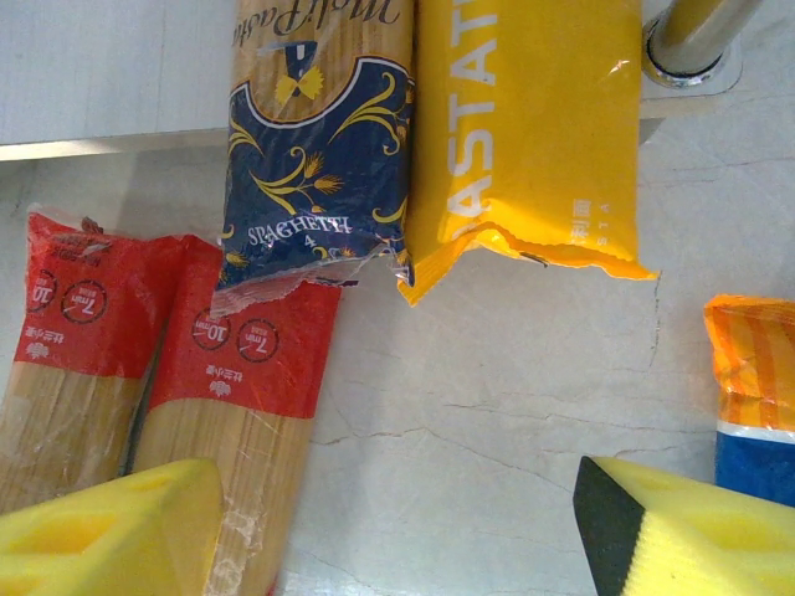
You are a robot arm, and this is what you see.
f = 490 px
How far left/right must the TCP travel to sit in line with the dark blue box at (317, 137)? I need it in millimeters. Digits only. Positive means left.
26
The gripper needs to line up with the shelf leg; what side-to-side move does that take? I need it in millimeters. Digits only. Use signs: + is left.
-96
up or down in the picture so the gripper points at the shelf leg
up
From the wrist camera, does the blue bag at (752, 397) show up left or right of the gripper?
right
